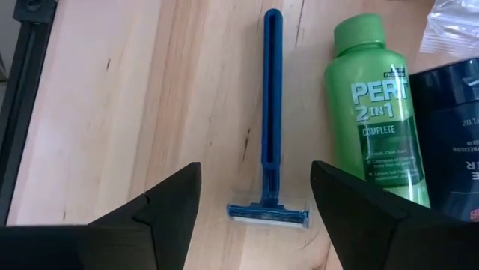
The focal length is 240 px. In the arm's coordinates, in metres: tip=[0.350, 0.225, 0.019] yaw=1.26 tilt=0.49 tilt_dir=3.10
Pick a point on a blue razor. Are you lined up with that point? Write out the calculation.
Blue razor: at (271, 119)
Where the gripper would land: (263, 173)
Offset right in the image: about 0.004 m
Offset up in the image: about 0.027 m
Image right, in the arm's axes = (cos(yaw), sin(yaw)) = (cos(1.26), sin(1.26)) = (0.306, 0.952)
Image up, in the arm's axes = (-sin(yaw), cos(yaw)) = (-0.952, 0.306)
Move = offset right * image right + offset up * image up = 0.004 * (0.306, 0.952) + 0.027 * (-0.952, 0.306) = (-0.024, 0.012) m
Goal = tip + move = (0.350, 0.225) + (-0.024, 0.012) = (0.326, 0.237) m
Length of the move = sqrt((-0.024)^2 + 0.012^2) = 0.027 m
Lined up (within 0.02 m)? 0.027 >= 0.02, so no
